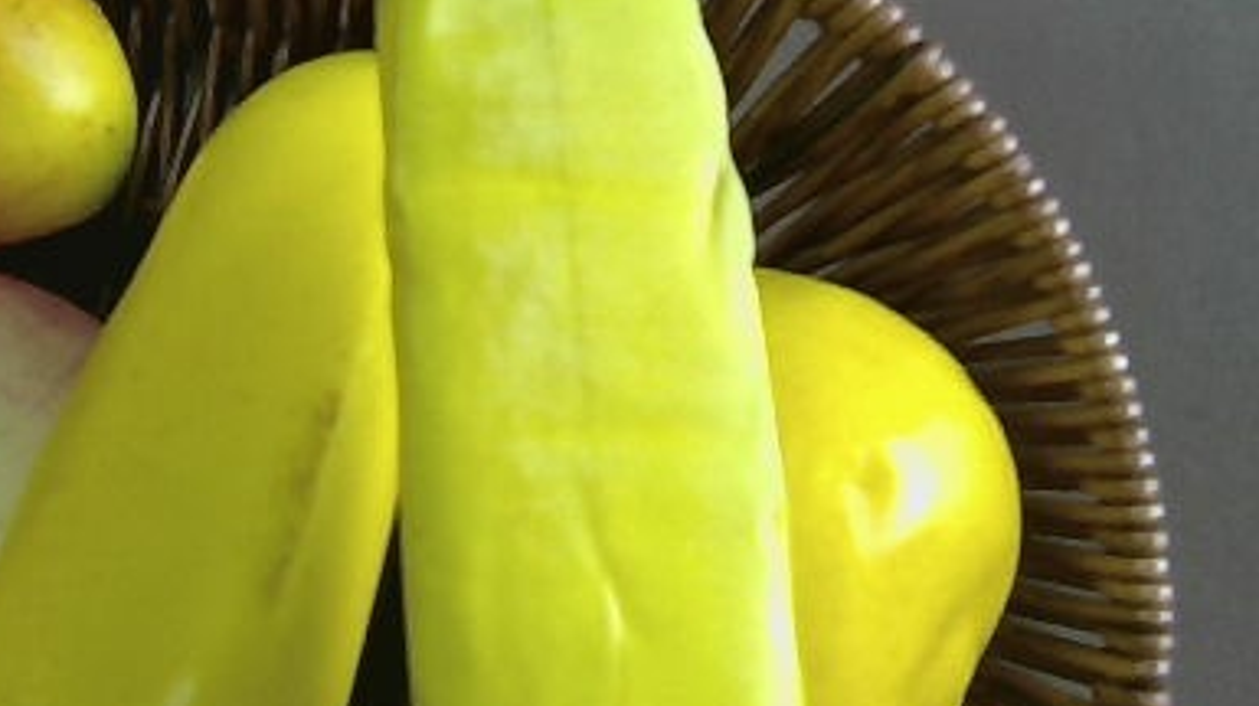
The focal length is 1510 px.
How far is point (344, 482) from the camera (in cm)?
13.5
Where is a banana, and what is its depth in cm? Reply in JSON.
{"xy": [145, 691], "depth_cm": 12.6}
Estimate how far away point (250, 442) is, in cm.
13.6
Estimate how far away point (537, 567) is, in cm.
8.5
